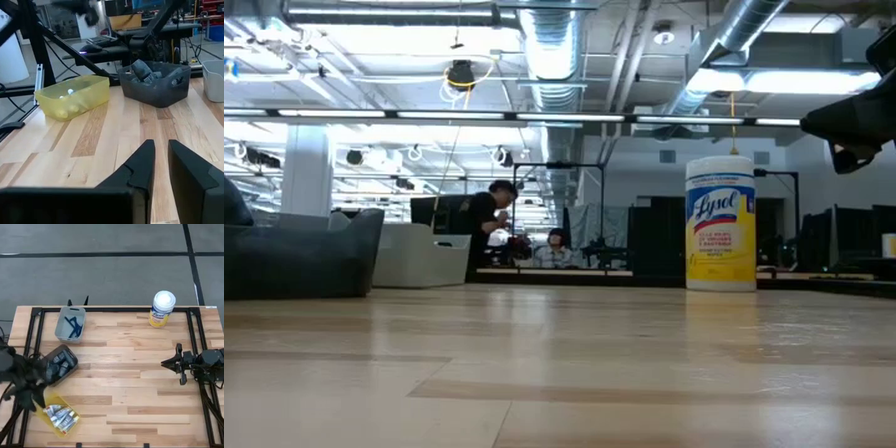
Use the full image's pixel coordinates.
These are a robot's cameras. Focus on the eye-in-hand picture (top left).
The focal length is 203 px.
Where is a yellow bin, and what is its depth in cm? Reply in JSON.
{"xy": [72, 96], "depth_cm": 51.6}
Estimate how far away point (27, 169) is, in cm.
36.2
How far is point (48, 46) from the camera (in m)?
0.73
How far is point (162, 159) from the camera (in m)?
0.35
